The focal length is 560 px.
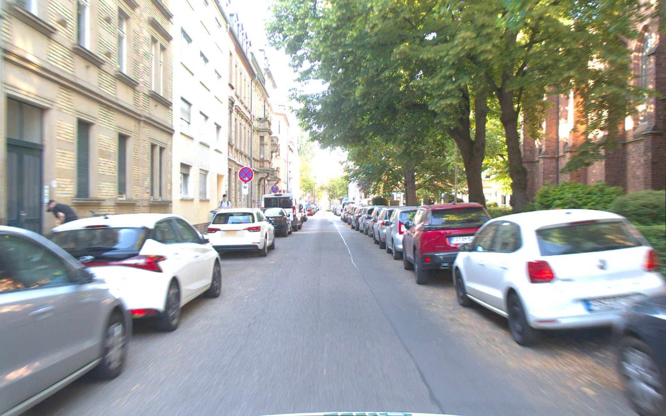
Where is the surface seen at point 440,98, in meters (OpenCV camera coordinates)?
(3.06, -3.05, 16.84)

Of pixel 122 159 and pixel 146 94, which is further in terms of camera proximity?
pixel 146 94

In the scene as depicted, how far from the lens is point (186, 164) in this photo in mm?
24681

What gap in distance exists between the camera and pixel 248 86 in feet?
148

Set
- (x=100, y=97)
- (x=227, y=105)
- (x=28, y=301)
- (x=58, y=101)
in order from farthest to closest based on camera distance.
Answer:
1. (x=227, y=105)
2. (x=100, y=97)
3. (x=58, y=101)
4. (x=28, y=301)

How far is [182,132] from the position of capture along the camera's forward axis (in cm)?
2366

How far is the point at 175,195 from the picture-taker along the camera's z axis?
22.7m

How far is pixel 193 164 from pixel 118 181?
9.18 meters

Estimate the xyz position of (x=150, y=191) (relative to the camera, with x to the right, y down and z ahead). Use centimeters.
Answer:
(-654, -44, 1946)

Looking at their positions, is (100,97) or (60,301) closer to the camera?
(60,301)

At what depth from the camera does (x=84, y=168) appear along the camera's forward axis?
582 inches

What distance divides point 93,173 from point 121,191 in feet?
8.06

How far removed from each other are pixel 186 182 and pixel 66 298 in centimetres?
2185

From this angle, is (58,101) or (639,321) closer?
(639,321)

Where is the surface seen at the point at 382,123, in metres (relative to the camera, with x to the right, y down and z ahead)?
(2.22, -3.92, 28.52)

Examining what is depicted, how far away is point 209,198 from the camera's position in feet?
96.9

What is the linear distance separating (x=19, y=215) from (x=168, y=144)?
33.7ft

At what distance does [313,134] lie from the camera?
29122 mm

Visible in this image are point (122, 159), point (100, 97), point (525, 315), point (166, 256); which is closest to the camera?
point (525, 315)

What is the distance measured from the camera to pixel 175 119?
22614 millimetres

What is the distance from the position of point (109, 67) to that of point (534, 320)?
1401 cm

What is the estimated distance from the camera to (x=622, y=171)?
34276 mm

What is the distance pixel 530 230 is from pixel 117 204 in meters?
13.3
